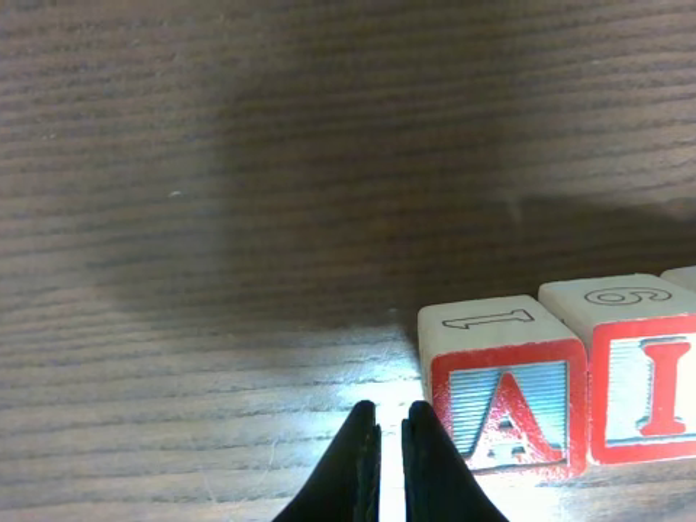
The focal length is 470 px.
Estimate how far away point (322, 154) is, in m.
0.11
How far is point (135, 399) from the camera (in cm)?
12.0
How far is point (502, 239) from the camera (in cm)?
11.4
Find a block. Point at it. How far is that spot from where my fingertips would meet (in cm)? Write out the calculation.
Where the fingertips would meet: at (382, 428), depth ≈ 9.5 cm
Block: at (502, 354), depth ≈ 8.8 cm
Forward = object depth − fingertip depth = 8.8 − 9.5 = -0.7 cm
Right of the fingertips ≈ 2.2 cm
Down from the fingertips ≈ -1.6 cm
Distance = √(forward² + right² + down²) = √((-0.7)² + 2.2² + (-1.6)²) = 2.8 cm
